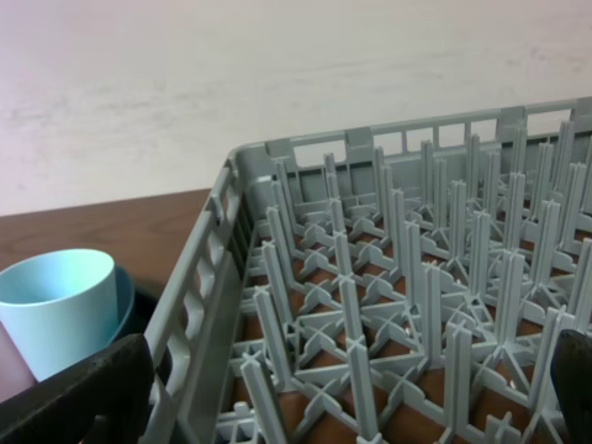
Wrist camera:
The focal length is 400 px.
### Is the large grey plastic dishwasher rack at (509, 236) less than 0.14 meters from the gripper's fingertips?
no

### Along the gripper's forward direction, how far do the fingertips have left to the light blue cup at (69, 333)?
Looks like 139 millimeters.

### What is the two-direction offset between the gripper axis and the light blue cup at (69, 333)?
Go 190 millimeters to the left and 110 millimeters down.

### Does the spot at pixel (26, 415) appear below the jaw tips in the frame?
Yes.

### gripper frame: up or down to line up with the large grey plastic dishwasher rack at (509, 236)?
Move down.

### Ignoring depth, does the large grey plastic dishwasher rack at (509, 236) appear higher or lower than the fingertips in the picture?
In the picture, the large grey plastic dishwasher rack at (509, 236) appears higher than the fingertips.

